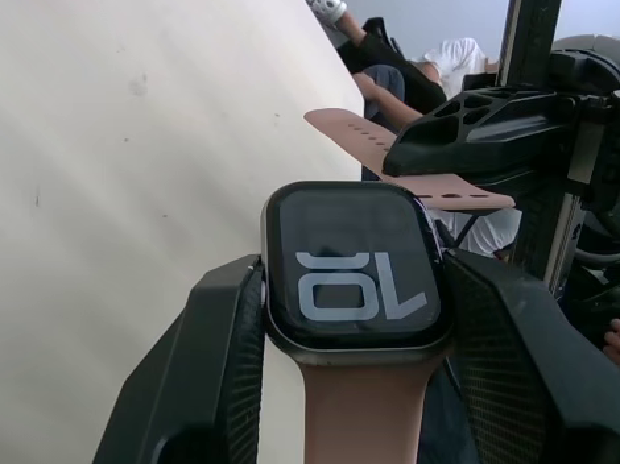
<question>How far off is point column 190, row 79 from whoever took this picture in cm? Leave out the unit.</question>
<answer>26.2</answer>
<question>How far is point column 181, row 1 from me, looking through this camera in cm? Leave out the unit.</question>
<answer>28.5</answer>
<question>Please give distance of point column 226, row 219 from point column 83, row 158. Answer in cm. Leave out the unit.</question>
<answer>7.4</answer>
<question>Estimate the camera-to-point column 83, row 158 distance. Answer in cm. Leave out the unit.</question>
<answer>18.2</answer>
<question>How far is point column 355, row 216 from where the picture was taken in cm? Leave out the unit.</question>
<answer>10.5</answer>
